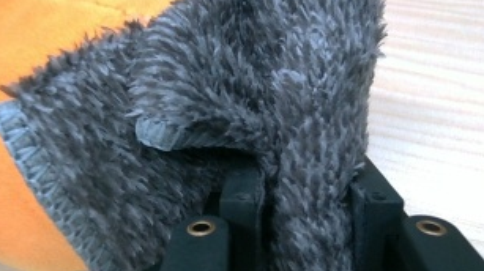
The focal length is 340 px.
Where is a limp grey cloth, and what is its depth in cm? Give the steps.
Position in the image: (242, 76)
Edge pixels: (14, 158), (364, 149)
Span in the image = √((364 − 14)² + (158 − 149)²) = 350 px
Physical span ≈ 9.0 cm
Distance from the camera = focal length × physical span ÷ span in the image = 340 × 9.0 ÷ 350 = 8.7 cm
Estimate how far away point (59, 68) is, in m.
0.09
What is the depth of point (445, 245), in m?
0.07
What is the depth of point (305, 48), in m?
0.09
